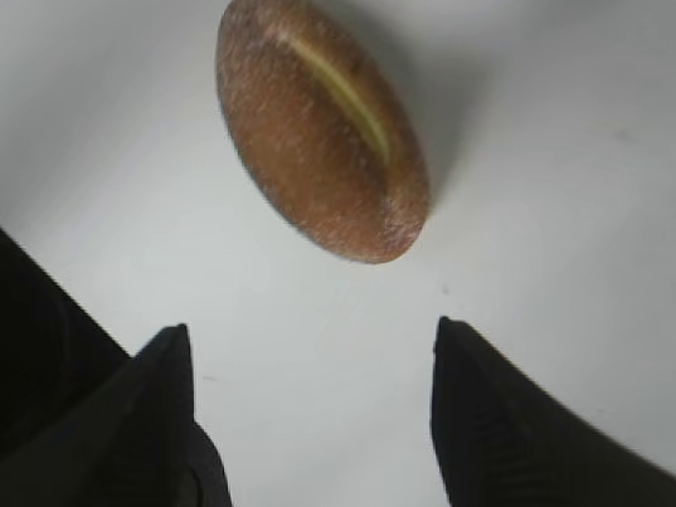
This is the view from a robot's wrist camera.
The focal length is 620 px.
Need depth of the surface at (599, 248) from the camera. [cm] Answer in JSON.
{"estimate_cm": 28}
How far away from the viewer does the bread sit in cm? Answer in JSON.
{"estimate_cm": 21}
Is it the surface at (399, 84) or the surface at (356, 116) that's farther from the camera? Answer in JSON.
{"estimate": "surface at (399, 84)"}
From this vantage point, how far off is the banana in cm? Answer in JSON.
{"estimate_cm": null}
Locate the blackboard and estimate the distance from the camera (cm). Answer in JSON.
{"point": null, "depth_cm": null}
